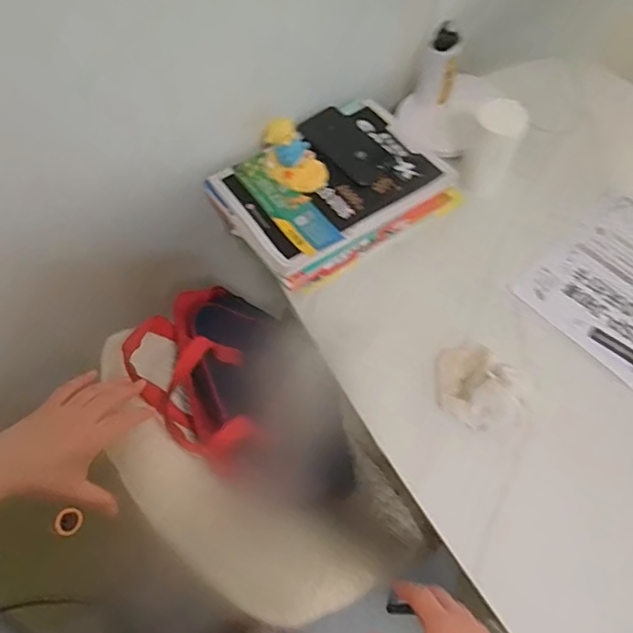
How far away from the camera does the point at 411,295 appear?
2.436 ft

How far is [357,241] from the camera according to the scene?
73.1cm

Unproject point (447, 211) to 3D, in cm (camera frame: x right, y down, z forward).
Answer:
(19.8, -15.8, 79.5)

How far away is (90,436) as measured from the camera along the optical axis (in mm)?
485

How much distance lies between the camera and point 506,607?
0.641m

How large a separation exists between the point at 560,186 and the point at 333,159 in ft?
1.168

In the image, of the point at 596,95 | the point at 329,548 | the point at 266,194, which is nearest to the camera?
the point at 329,548

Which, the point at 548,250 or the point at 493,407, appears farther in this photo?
the point at 548,250

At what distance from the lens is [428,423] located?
64.5 cm

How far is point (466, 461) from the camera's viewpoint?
62.0cm

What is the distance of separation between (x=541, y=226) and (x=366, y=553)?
1.763 feet

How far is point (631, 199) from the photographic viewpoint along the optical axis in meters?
0.828

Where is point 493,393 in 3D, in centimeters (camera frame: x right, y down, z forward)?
(21.1, 9.2, 63.0)

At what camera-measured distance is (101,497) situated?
49.8 centimetres

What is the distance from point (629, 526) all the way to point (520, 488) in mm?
125

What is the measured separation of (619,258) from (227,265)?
0.703m

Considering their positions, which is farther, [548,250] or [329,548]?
[548,250]

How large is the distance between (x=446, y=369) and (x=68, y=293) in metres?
0.706

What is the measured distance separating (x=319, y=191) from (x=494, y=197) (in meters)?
0.267

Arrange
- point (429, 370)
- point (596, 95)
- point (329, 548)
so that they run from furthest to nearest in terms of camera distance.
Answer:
point (596, 95), point (429, 370), point (329, 548)

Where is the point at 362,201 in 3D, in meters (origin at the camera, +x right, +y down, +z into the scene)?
(0.066, -0.164, 0.755)

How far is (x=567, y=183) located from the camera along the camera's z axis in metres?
0.828

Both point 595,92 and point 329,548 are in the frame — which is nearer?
point 329,548
